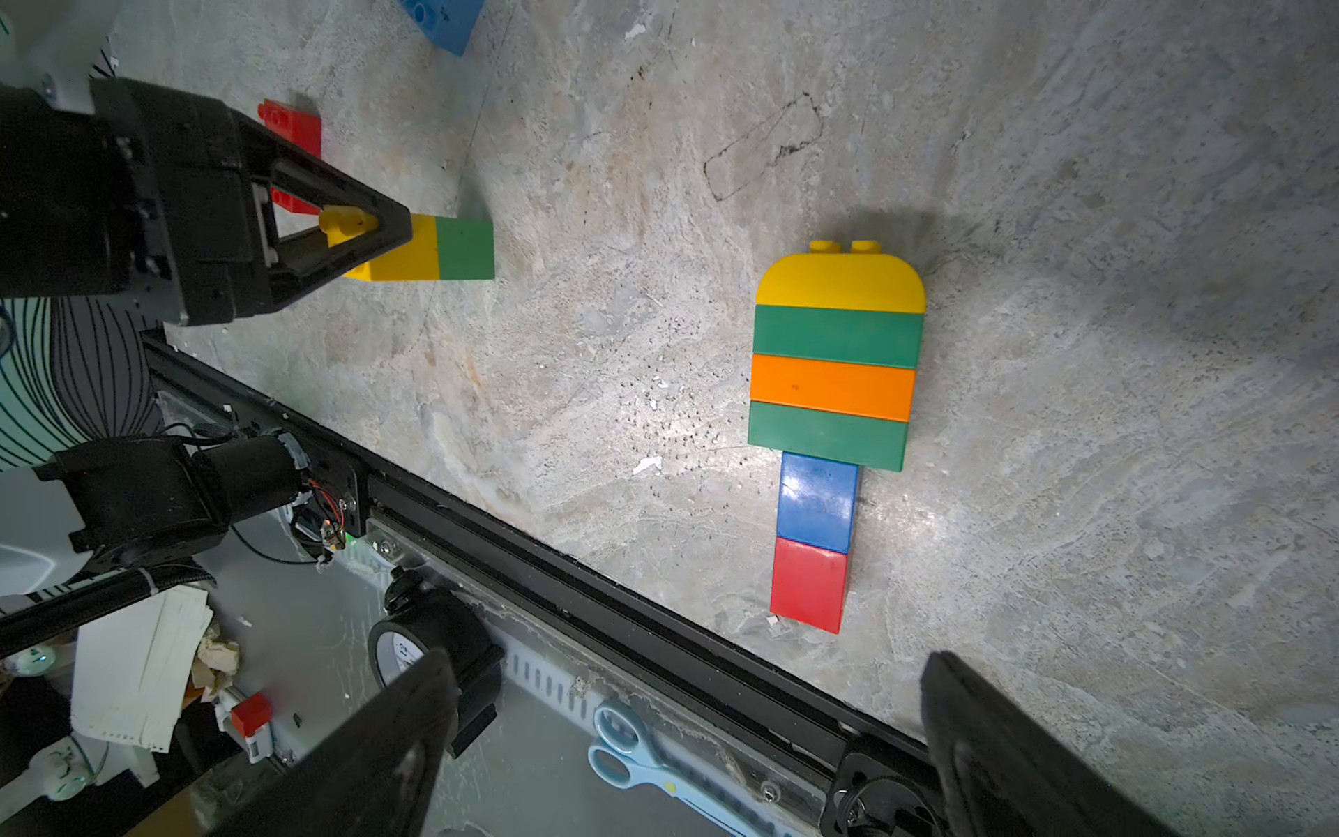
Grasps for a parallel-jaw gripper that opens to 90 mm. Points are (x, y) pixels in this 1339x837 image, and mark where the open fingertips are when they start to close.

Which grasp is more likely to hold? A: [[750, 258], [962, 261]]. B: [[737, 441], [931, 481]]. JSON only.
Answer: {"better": "B", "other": "off_balance"}

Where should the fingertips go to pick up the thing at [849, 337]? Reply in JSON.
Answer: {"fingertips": [[742, 422], [932, 451]]}

